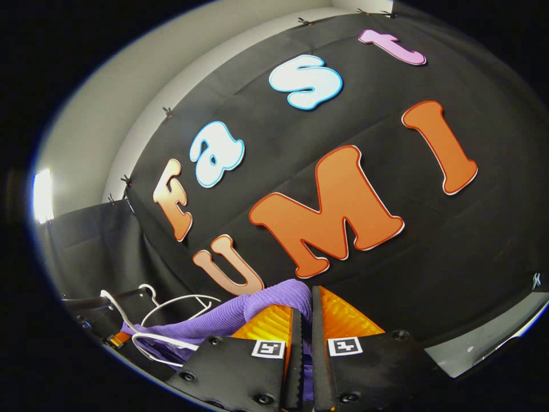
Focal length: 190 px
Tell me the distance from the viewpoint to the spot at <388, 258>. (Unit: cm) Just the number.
44.3
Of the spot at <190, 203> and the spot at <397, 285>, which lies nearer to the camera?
spot at <397, 285>
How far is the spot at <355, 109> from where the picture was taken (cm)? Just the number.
40.9
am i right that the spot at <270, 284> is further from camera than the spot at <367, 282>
yes
